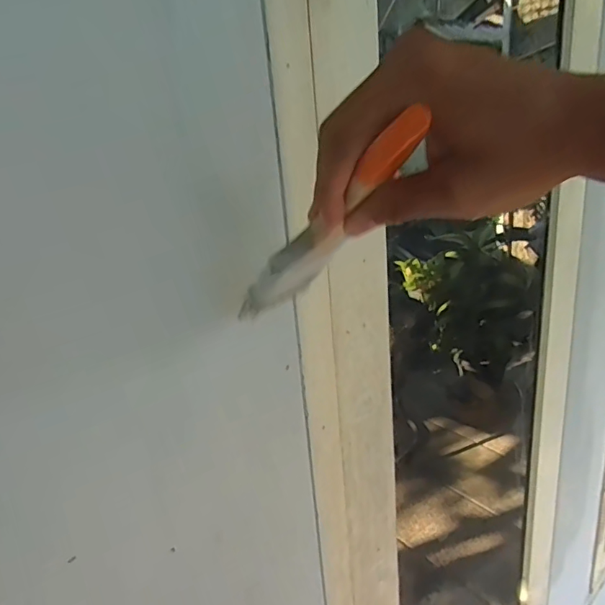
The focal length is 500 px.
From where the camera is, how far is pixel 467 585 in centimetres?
201.8

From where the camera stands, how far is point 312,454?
18.90 inches

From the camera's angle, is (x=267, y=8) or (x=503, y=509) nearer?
(x=267, y=8)

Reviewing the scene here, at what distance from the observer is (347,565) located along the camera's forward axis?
0.560m

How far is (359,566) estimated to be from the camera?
1.879 feet

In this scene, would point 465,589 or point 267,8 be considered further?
point 465,589

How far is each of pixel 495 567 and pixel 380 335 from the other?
2006mm

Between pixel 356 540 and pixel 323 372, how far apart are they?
22.5 cm

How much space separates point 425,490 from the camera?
2.585 metres

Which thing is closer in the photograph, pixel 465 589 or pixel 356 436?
pixel 356 436

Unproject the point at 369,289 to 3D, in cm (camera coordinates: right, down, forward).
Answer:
(6.6, -1.2, 49.1)

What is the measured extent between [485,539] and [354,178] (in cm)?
235.6

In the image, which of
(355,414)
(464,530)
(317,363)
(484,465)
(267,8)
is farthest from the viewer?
(484,465)

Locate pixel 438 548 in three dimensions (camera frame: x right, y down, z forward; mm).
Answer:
(594, 1076, 2199)

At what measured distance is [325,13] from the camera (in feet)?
1.279

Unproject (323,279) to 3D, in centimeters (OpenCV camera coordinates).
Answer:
(1.8, -2.1, 44.4)

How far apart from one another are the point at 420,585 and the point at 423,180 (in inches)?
88.85

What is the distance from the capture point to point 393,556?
2.018 ft

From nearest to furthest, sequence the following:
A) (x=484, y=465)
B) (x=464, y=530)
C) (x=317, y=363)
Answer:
(x=317, y=363)
(x=464, y=530)
(x=484, y=465)

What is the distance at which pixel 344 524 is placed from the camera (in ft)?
1.784

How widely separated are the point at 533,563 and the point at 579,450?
1.145ft

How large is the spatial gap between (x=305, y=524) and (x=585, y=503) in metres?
1.093

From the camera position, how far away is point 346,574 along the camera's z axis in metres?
0.560
